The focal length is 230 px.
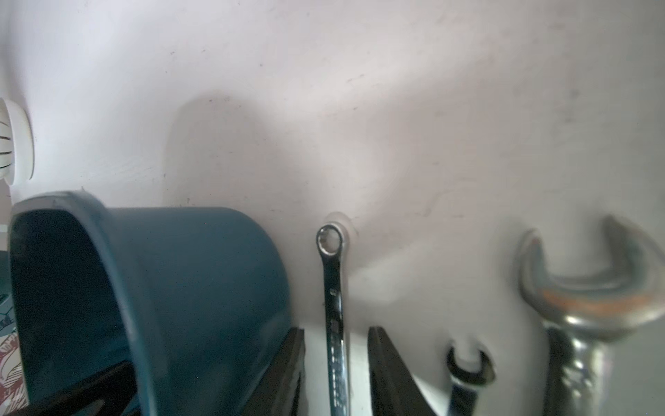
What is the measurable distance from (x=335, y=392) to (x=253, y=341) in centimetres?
5.1

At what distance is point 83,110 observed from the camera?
0.230m

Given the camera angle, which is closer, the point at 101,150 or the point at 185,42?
the point at 185,42

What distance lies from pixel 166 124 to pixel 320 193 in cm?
13.1

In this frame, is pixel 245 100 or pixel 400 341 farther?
pixel 245 100

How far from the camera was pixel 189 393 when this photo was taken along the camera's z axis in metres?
0.062

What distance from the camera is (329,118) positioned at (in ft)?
0.321

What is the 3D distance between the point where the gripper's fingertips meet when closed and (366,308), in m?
0.018

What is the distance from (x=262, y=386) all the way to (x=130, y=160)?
0.206 metres

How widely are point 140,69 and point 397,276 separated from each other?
221mm

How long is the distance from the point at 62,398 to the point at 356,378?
117 millimetres

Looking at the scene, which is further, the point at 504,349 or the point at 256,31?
the point at 256,31

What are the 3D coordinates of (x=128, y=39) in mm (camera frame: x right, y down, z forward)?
(-155, -119, 177)

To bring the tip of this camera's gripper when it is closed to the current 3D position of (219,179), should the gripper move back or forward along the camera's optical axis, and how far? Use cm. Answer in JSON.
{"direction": "forward", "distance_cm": 4.0}

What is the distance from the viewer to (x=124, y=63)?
0.183m

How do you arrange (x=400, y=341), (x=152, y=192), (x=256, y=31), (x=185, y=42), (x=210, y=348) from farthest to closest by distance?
(x=152, y=192), (x=185, y=42), (x=256, y=31), (x=400, y=341), (x=210, y=348)

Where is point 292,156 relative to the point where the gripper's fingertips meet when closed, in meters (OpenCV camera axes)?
(-0.019, -0.072, 0.014)

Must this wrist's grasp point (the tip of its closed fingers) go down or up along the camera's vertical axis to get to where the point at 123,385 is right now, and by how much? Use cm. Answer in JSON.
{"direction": "down", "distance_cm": 2.4}

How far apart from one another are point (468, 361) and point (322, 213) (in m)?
0.074

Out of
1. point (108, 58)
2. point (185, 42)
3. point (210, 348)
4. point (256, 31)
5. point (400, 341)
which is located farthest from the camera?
point (108, 58)

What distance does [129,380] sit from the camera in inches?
4.17

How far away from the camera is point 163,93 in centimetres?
15.8

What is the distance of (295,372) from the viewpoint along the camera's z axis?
0.262ft

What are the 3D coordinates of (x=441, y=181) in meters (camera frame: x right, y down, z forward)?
(0.038, -0.008, 0.080)

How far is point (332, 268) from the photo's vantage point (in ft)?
0.329

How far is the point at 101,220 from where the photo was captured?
2.45 inches

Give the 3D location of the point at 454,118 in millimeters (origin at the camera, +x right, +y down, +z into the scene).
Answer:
(41, -27, 77)
